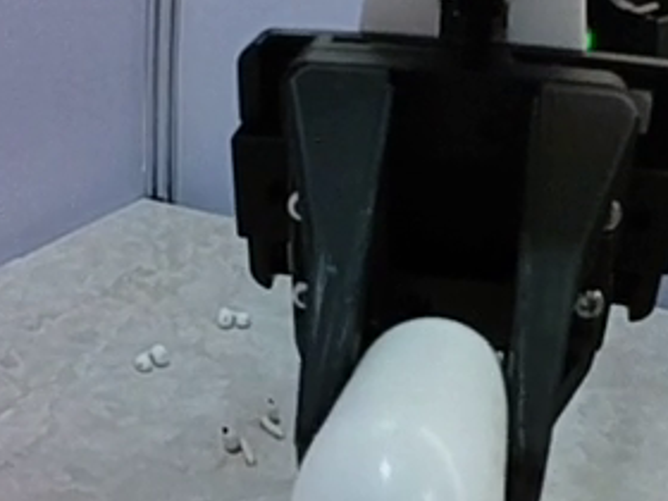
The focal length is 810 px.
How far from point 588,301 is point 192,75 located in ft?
3.04

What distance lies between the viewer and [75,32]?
2.779ft

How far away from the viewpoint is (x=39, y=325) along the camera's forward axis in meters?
0.68

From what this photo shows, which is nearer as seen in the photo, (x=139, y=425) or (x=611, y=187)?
(x=611, y=187)

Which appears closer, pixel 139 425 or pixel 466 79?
pixel 466 79

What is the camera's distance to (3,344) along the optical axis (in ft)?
2.12

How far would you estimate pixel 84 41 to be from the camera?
2.830 feet

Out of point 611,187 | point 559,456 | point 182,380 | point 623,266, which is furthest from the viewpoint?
point 182,380

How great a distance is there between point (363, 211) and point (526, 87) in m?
0.05

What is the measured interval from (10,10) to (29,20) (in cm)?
3.0

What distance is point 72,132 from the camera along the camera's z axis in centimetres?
88.2

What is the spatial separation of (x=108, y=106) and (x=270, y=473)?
0.56 m

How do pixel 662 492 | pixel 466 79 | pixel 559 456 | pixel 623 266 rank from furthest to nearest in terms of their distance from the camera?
pixel 559 456
pixel 662 492
pixel 623 266
pixel 466 79

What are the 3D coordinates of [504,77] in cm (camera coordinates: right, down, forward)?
(3.3, -3.4, 15.4)

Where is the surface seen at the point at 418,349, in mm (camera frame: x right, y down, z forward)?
(12, 14, 111)

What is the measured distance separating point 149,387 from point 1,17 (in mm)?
402

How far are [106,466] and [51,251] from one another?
0.38 meters

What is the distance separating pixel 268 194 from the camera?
0.19m

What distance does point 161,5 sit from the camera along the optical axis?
96.5cm

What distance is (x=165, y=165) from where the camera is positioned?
3.441 feet

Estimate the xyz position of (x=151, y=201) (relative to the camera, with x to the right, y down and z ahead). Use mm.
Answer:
(-226, -59, 988)

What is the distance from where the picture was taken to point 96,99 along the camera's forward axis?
906 millimetres

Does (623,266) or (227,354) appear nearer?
(623,266)
